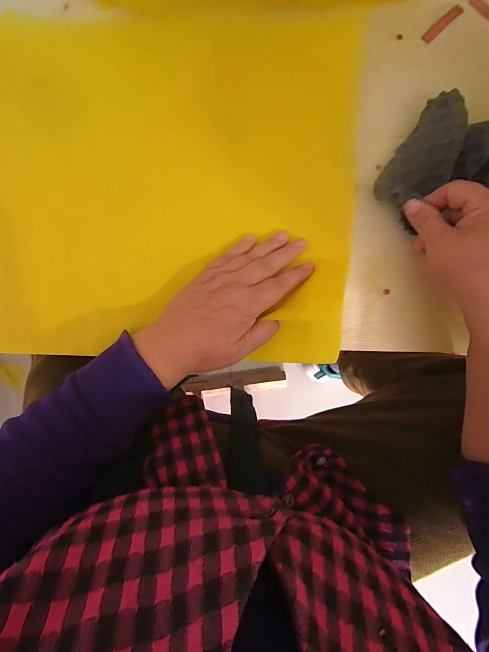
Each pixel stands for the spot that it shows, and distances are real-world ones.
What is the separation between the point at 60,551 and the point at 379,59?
47.5cm

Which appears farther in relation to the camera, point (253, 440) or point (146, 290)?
point (253, 440)

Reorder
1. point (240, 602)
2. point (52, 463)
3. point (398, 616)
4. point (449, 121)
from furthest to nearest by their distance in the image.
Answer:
point (449, 121), point (52, 463), point (398, 616), point (240, 602)

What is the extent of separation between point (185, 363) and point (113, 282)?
0.116 m

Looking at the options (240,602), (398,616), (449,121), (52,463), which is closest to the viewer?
(240,602)

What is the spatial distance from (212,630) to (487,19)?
0.523 metres

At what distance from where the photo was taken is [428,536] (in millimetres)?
307

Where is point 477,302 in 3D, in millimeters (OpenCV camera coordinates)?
(179, -20, 240)

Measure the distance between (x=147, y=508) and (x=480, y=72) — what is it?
48.1cm

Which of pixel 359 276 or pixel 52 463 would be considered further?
pixel 359 276

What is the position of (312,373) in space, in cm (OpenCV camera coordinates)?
(15.1, 10.1, 69.2)

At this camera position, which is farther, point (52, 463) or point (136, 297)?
point (136, 297)

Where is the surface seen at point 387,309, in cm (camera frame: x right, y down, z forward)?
(14.4, -1.9, 31.1)

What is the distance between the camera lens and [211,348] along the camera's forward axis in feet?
0.810

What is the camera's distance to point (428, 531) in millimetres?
306

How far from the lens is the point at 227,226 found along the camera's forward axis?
0.287 m

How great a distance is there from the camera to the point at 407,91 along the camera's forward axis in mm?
295

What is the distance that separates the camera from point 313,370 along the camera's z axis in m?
0.695

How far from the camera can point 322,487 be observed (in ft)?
0.934

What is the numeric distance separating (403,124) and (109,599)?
42.6cm

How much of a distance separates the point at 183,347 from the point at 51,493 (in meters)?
0.140

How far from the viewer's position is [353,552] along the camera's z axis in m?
0.204

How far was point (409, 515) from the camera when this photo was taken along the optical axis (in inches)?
12.37
